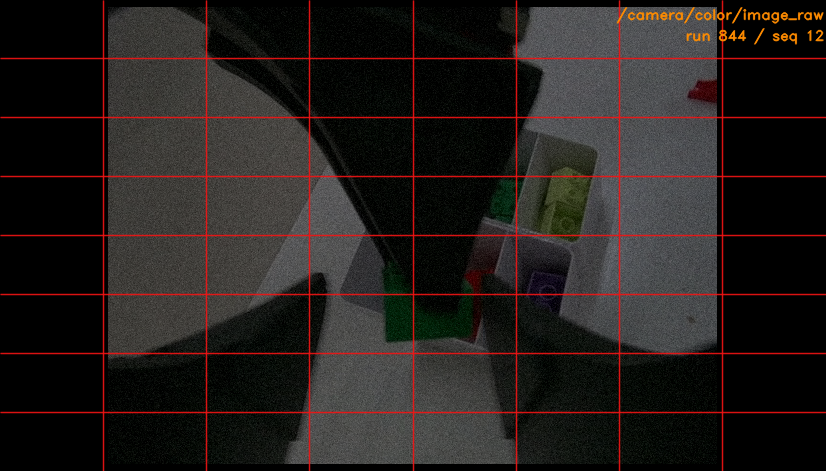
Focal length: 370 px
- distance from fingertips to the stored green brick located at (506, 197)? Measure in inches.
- About 8.7 in
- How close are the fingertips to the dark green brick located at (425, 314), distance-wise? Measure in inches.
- About 0.9 in
